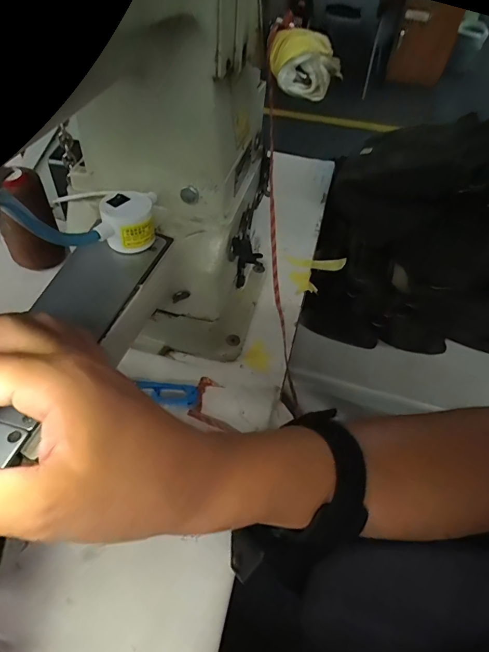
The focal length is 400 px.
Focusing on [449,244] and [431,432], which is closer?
[431,432]

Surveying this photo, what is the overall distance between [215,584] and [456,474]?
182 mm

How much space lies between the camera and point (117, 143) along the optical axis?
301mm

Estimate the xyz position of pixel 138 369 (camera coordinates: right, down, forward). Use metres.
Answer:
(-0.105, 0.043, 0.394)

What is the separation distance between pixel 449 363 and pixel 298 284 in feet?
1.173

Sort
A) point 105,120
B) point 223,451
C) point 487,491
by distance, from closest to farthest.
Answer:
1. point 223,451
2. point 487,491
3. point 105,120

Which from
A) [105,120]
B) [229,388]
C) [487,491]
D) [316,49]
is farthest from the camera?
[229,388]

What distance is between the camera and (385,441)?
0.946 ft

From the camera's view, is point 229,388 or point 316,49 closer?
point 316,49

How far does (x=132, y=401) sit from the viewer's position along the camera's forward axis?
0.595 ft

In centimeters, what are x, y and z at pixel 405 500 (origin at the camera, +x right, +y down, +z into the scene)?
(11.6, 12.6, 28.8)

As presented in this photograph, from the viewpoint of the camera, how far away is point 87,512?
15.4cm

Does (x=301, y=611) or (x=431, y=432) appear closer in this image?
(x=431, y=432)

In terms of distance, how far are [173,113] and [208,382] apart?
0.216 meters

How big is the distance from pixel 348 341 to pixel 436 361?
0.506ft

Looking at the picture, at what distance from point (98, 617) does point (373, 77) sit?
273.4 centimetres

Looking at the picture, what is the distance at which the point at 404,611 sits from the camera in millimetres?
387

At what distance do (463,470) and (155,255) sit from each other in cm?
26.2

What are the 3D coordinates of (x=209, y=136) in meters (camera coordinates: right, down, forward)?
(-0.024, -0.131, 0.277)

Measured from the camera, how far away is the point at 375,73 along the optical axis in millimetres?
2254

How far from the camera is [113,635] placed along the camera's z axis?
26.2cm

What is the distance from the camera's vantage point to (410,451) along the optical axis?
281 millimetres

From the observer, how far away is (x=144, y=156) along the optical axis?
0.302 m
